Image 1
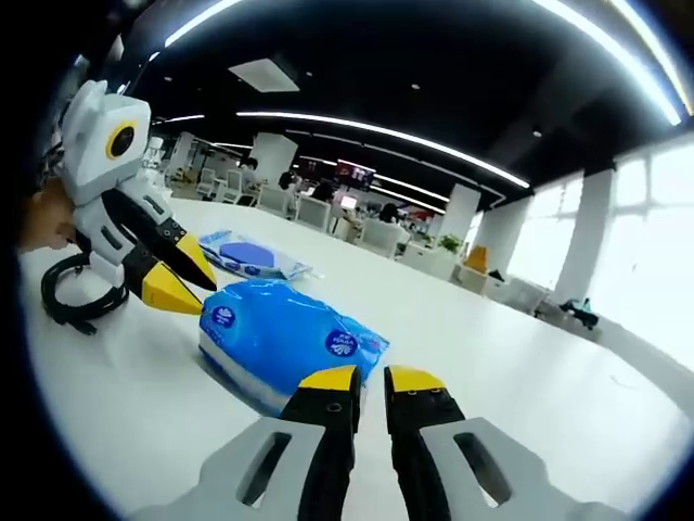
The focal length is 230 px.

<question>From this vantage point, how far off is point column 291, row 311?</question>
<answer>~149 millimetres</answer>
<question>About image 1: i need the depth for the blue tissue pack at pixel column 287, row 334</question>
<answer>~137 millimetres</answer>
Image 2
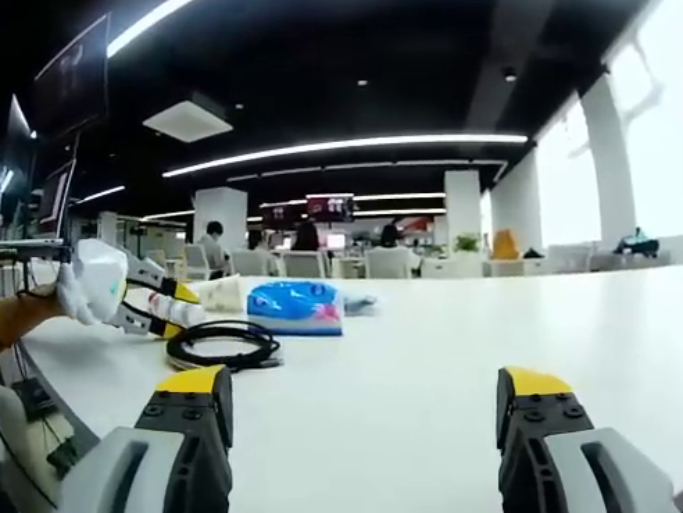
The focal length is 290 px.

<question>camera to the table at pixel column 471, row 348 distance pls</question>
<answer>~305 millimetres</answer>
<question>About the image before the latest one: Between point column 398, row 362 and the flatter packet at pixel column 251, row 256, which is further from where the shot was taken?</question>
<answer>The flatter packet at pixel column 251, row 256</answer>
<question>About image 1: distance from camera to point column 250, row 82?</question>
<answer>~2740 millimetres</answer>
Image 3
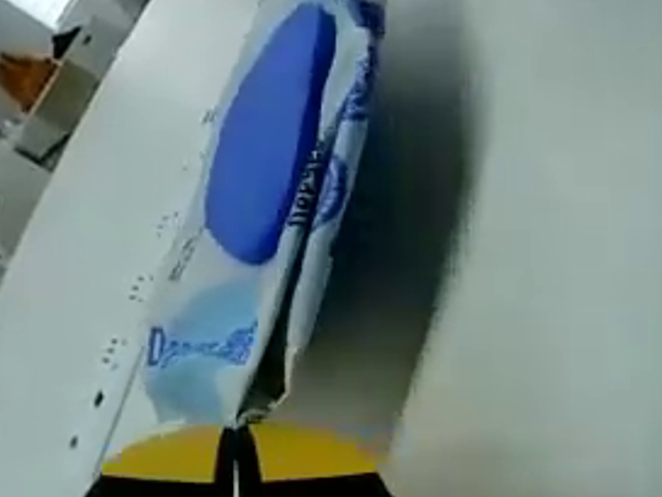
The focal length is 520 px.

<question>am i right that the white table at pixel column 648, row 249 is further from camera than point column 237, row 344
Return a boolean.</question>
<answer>False</answer>
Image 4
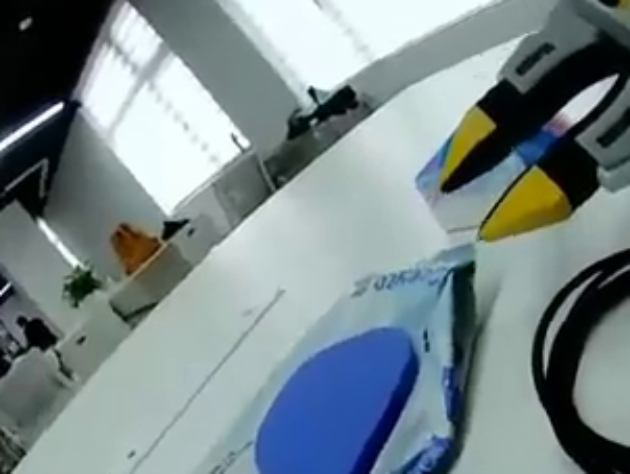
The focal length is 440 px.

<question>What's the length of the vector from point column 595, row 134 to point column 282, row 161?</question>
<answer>~2662 millimetres</answer>
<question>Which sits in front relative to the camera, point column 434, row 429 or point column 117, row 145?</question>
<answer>Point column 434, row 429</answer>
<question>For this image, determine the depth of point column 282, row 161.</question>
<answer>~2776 millimetres</answer>
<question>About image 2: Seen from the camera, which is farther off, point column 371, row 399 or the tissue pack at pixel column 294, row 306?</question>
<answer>The tissue pack at pixel column 294, row 306</answer>
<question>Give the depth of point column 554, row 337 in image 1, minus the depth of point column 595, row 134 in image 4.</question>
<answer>453 millimetres</answer>
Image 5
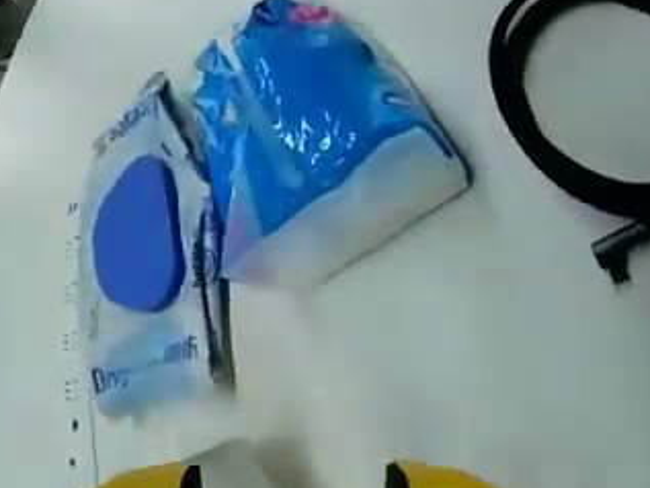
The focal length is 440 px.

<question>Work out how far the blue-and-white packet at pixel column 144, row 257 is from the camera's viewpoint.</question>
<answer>~256 millimetres</answer>
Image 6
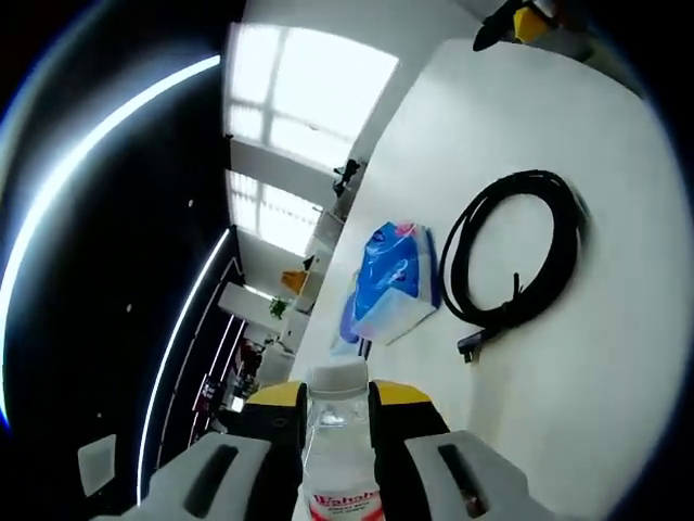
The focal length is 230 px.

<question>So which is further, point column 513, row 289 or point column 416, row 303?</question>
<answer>Point column 416, row 303</answer>
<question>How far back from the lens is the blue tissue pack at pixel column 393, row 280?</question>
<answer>~218 millimetres</answer>
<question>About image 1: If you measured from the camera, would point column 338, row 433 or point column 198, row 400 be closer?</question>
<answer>Point column 338, row 433</answer>
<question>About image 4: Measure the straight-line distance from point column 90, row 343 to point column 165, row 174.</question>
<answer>~2120 millimetres</answer>
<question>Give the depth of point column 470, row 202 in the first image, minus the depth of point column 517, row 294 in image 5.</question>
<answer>4682 millimetres</answer>
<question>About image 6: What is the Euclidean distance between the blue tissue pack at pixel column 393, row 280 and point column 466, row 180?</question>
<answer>~160 millimetres</answer>
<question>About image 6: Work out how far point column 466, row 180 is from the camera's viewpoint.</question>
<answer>~234 millimetres</answer>
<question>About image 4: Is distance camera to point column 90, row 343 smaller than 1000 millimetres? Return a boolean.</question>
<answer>False</answer>
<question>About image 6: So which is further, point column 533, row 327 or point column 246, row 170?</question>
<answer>Point column 246, row 170</answer>
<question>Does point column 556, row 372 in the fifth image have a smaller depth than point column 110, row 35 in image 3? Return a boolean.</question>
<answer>True</answer>
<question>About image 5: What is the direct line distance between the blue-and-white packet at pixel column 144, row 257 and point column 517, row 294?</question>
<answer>~213 millimetres</answer>
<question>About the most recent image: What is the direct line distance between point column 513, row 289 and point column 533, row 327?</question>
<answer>~33 millimetres</answer>
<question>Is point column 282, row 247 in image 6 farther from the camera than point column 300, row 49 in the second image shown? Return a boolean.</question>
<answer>True</answer>
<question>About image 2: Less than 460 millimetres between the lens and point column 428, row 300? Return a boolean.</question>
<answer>False</answer>
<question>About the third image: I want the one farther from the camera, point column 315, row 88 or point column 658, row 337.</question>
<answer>Point column 315, row 88</answer>
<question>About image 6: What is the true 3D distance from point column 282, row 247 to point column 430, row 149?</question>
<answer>~4497 millimetres</answer>
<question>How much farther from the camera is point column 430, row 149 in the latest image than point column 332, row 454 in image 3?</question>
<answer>301 millimetres</answer>
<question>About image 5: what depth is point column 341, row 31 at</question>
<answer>~194 millimetres</answer>
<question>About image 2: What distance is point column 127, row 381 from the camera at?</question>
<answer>~191 millimetres</answer>
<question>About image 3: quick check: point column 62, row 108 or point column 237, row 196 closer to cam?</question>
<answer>Point column 237, row 196</answer>
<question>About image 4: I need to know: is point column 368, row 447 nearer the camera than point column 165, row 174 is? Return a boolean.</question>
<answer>True</answer>
